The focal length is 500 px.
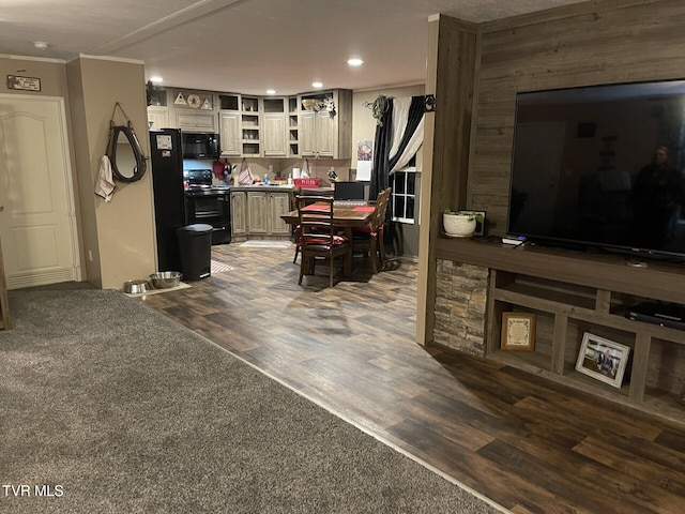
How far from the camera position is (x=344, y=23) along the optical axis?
12.3ft

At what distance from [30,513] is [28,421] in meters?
0.85

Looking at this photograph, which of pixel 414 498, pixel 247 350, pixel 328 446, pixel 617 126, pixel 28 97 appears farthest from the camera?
pixel 28 97

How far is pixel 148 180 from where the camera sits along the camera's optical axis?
5523 mm

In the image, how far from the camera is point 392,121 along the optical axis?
7164 millimetres

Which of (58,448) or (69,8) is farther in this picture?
(69,8)

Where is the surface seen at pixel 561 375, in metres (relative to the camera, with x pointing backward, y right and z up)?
(-3.28, 1.43, -0.77)

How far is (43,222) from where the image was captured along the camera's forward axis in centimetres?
547

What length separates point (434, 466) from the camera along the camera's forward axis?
2373 mm

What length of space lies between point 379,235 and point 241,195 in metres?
3.01

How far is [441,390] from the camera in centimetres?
316

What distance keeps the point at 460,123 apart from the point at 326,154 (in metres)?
4.48

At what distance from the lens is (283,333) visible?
164 inches

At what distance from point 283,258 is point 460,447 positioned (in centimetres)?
498

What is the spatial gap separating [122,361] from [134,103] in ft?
9.92

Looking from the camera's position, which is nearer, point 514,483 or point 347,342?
point 514,483

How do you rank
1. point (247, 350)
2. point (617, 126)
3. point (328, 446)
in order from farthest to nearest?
point (247, 350), point (617, 126), point (328, 446)

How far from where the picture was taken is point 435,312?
12.9ft

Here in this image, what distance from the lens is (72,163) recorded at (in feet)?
18.1

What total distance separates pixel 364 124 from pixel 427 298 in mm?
4569

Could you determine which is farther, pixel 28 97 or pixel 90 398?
pixel 28 97

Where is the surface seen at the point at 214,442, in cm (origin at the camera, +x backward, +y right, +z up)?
(-254, -65, -94)

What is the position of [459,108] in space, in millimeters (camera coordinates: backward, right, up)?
(-3777, 882, 1116)
